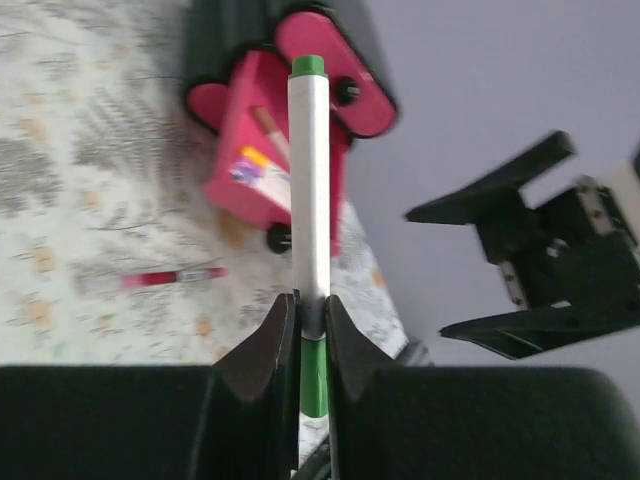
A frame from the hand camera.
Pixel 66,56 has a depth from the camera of 347 mm.
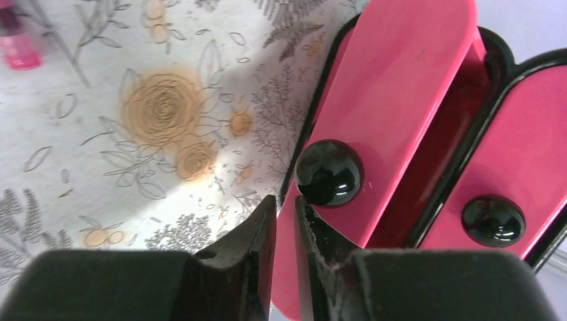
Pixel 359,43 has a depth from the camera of 138 mm.
